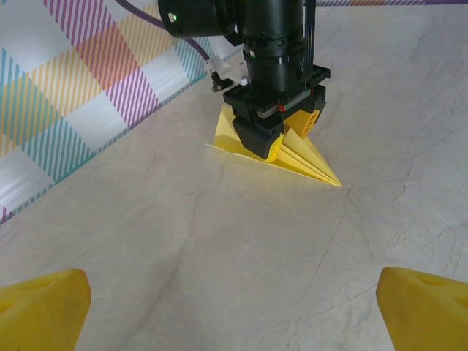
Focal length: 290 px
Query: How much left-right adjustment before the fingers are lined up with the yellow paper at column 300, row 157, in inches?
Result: 3.4 to the right
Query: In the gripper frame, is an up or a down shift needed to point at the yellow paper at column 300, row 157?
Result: down
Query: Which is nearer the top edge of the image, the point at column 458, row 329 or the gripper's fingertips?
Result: the gripper's fingertips
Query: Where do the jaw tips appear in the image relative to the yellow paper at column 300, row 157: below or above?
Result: below
